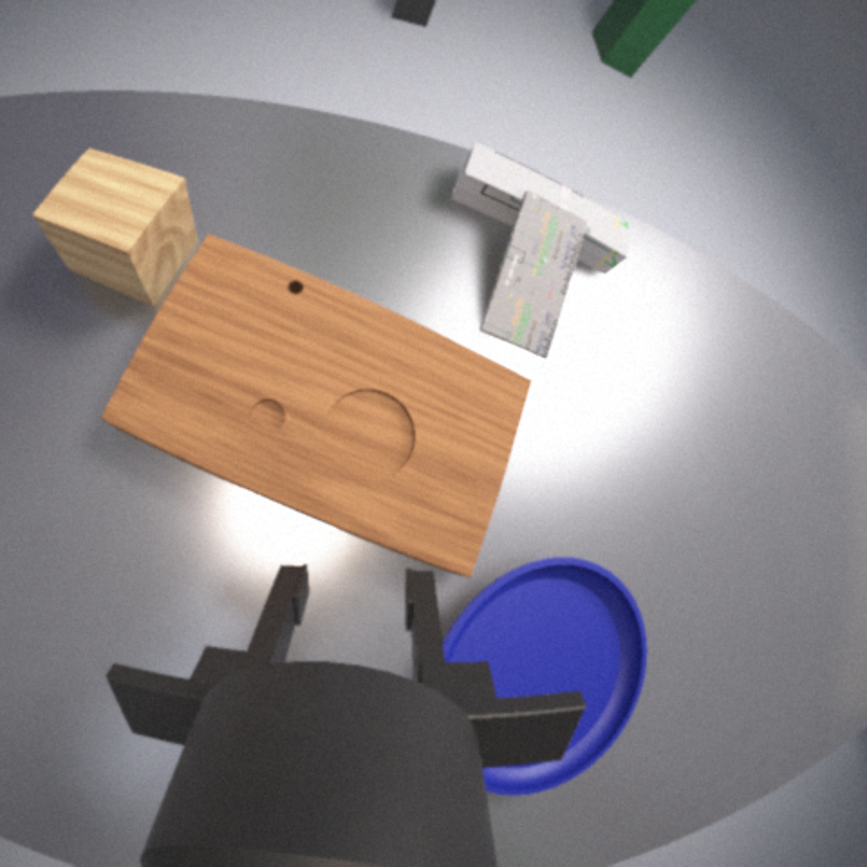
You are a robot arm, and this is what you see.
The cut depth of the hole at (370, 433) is 4 millimetres.
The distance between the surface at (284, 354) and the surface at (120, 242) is 93 millimetres.
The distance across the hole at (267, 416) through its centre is 16 millimetres.
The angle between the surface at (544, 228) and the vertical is 73°.
